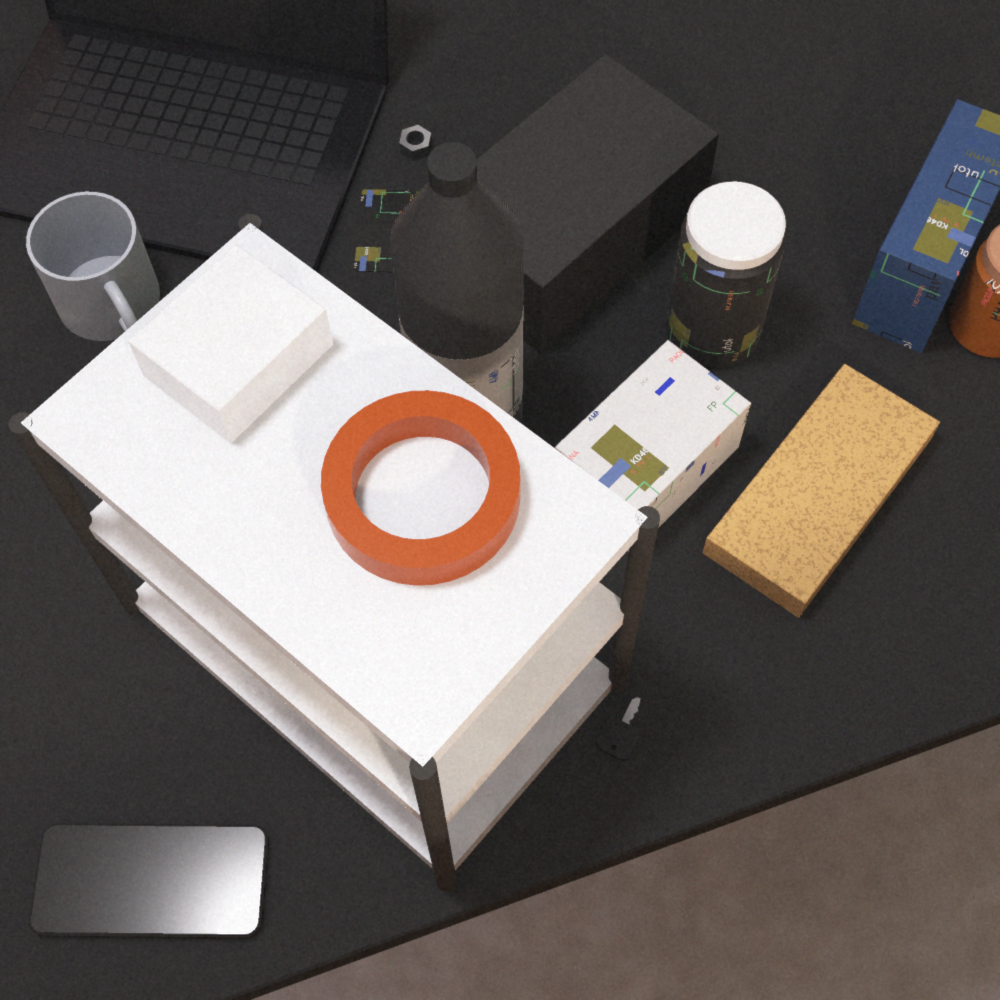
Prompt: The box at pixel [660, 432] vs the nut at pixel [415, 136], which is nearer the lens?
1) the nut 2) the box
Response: 2

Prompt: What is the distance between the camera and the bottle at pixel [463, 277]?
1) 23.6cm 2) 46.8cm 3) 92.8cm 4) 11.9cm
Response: 3

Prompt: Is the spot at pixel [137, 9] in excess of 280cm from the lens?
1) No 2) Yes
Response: 1

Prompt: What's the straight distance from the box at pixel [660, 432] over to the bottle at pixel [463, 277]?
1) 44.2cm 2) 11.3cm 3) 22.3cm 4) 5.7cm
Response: 3

